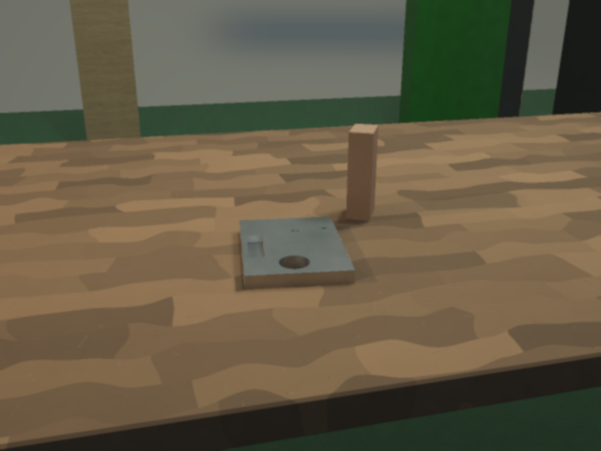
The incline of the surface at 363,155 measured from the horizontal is 90 deg.
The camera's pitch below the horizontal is 22 deg.
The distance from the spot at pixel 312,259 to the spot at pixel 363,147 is 15.4 centimetres.
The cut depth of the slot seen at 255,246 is 0.6 centimetres.
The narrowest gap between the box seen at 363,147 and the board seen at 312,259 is 3.0 centimetres.
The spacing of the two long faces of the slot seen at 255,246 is 1.5 centimetres.
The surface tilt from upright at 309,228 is 90 deg.
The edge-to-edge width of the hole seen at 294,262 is 2.8 centimetres.
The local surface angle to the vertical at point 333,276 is 0 deg.
